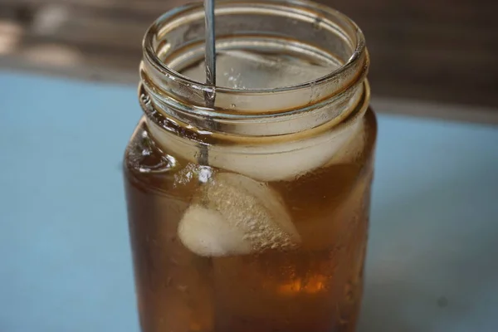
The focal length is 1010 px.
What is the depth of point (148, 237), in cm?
31.1
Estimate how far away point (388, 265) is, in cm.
38.5
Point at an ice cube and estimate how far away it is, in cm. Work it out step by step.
Position in the image: (272, 154)
Opposite edges: (164, 149), (360, 151)
Size in the image = sqrt((360 - 164)^2 + (151 - 149)^2) = 196 px
Physical size: about 5.7 cm
Distance = focal length * physical size / size in the image = 1010 * 5.7 / 196 = 29.4 cm
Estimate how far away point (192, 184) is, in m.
0.296
